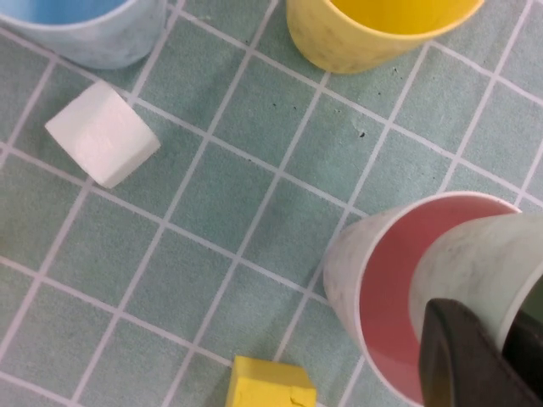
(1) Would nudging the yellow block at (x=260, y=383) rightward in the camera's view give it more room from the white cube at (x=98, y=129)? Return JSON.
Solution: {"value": "yes"}
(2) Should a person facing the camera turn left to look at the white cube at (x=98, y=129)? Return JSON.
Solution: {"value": "no"}
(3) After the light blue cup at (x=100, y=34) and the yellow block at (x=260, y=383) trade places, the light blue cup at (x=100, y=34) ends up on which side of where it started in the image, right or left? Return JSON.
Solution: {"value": "right"}
